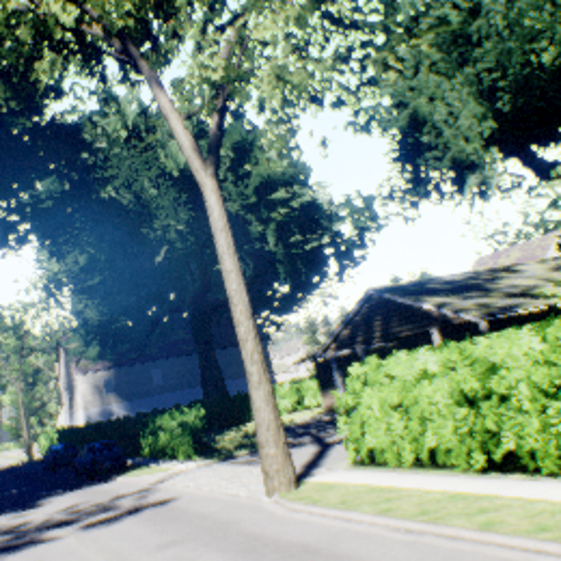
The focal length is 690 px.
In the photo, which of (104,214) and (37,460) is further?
(37,460)

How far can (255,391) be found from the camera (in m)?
18.8

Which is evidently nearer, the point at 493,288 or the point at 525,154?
the point at 493,288

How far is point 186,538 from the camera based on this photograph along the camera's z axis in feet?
49.9

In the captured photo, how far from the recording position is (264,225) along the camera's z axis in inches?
2022

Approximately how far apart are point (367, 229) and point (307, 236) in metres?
8.56

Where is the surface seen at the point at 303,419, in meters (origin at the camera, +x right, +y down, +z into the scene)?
(1.03, 8.90, 45.61)

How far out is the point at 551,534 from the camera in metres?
10.8

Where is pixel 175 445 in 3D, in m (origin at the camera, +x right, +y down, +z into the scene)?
(-5.36, 8.10, 33.77)

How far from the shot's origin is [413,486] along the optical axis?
16.2m

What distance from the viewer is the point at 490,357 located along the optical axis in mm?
21750

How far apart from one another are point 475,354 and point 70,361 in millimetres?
46433

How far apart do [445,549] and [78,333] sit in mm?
53204

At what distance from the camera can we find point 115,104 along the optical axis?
4520 centimetres

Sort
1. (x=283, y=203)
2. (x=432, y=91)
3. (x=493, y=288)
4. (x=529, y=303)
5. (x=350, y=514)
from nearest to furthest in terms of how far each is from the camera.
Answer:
(x=350, y=514) < (x=529, y=303) < (x=493, y=288) < (x=432, y=91) < (x=283, y=203)

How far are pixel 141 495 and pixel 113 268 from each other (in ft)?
112

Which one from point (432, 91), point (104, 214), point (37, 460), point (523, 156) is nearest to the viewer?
point (432, 91)

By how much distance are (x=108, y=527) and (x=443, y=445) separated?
28.9 feet

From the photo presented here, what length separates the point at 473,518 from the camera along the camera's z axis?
12.4 meters

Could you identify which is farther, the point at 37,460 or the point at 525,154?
the point at 37,460

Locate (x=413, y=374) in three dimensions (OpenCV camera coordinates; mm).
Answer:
(3624, 2710, 21259)

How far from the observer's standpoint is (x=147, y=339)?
2358 inches

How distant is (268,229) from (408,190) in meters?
10.0
